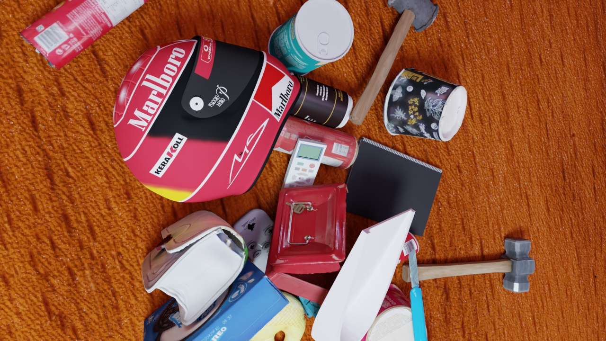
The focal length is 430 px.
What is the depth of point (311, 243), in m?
0.677
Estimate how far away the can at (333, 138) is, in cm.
79.2
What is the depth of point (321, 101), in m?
0.751
